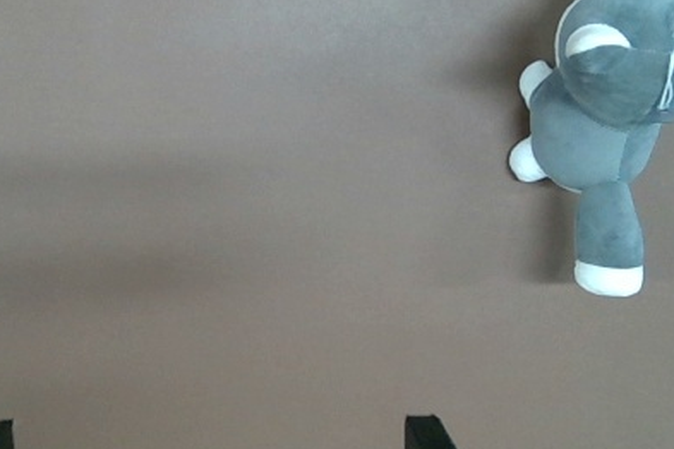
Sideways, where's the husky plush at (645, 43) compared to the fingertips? Right: 11.3 in.
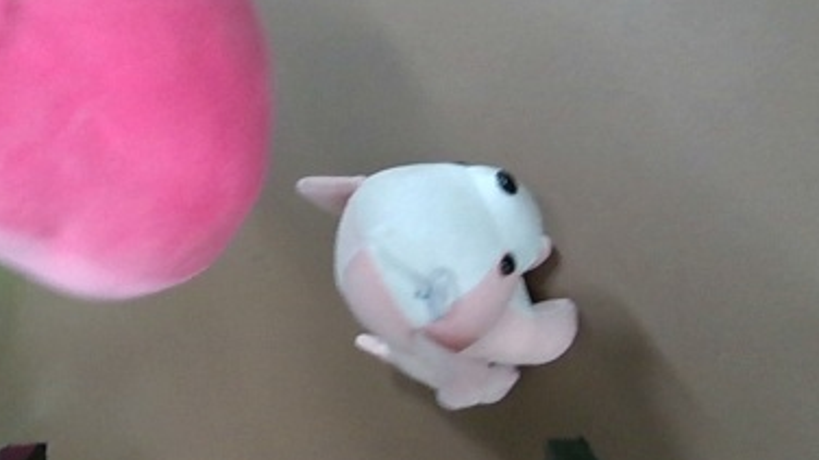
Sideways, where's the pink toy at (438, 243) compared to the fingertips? Right: 2.2 in.
